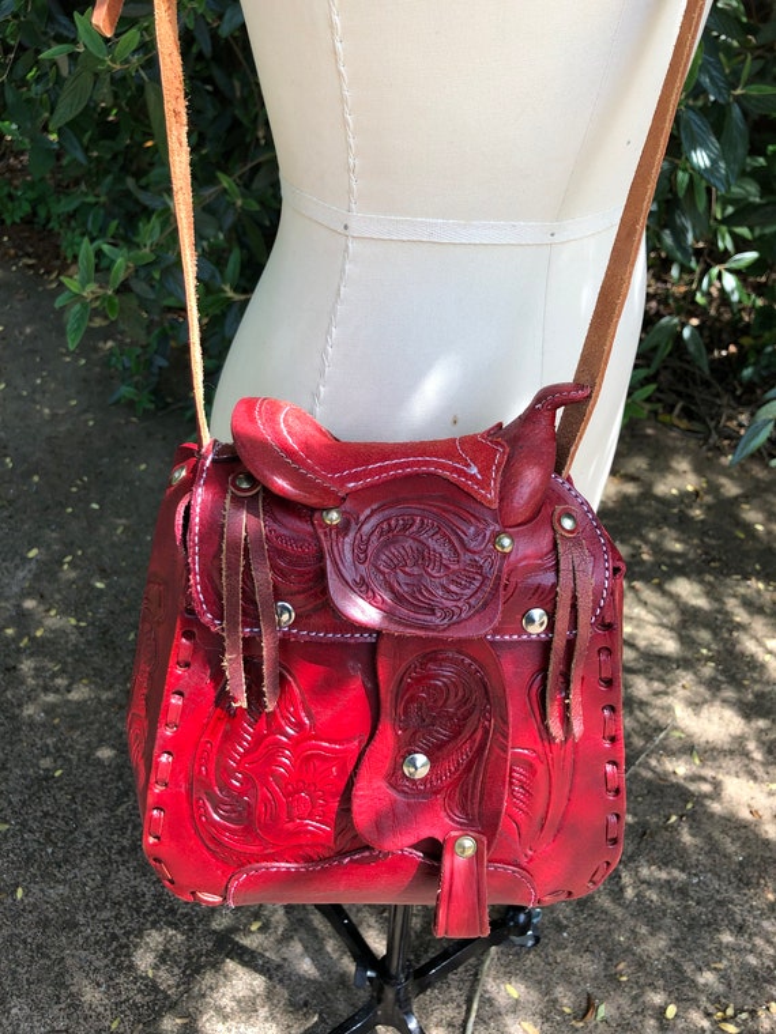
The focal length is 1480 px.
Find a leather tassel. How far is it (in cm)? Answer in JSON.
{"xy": [564, 606], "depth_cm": 77.2}
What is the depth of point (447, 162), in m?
0.783
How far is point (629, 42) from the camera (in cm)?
76.2
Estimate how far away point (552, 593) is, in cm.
77.7
